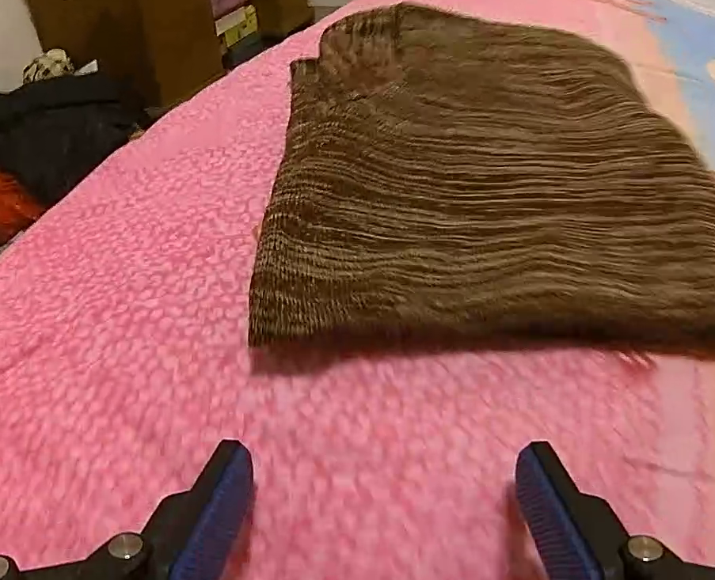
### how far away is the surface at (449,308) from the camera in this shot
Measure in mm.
141 mm

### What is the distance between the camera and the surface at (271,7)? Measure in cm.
178.2 cm

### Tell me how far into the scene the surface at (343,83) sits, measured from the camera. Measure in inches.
8.3 in

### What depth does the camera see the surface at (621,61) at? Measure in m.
0.258 m

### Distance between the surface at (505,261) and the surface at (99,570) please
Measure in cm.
13.7 cm

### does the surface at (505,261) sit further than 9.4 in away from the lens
No

